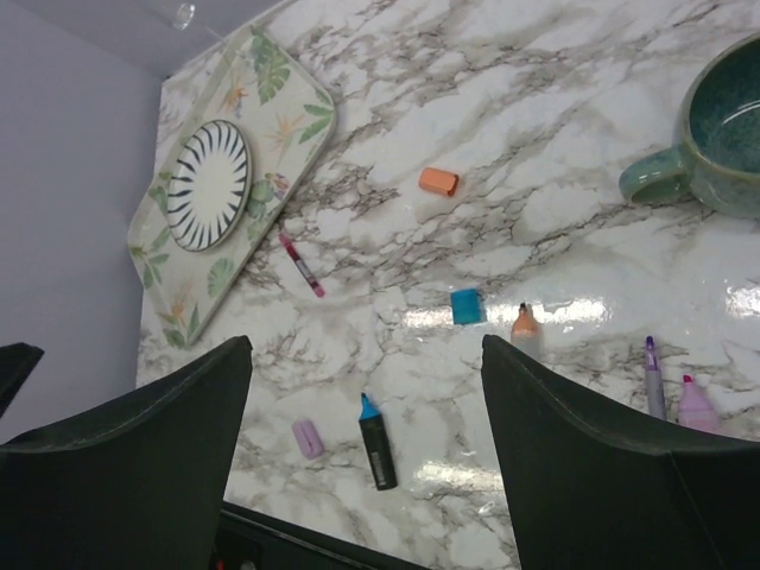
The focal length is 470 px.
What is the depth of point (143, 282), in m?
0.800
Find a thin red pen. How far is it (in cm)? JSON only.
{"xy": [286, 242], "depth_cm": 60.9}
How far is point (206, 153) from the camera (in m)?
0.725
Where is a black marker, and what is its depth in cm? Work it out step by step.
Pixel: (371, 420)
Endpoints: (363, 393), (389, 488)
Span in the image = sqrt((389 - 363)^2 + (488 - 393)^2) = 98 px
True span ≈ 9.8 cm
Depth = focal length * true span / span in the image = 470 * 9.8 / 98 = 47.0 cm
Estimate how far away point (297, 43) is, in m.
0.655
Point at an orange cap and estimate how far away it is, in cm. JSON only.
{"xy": [436, 181], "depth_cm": 47.0}
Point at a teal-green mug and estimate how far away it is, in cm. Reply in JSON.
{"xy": [710, 163], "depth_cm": 27.4}
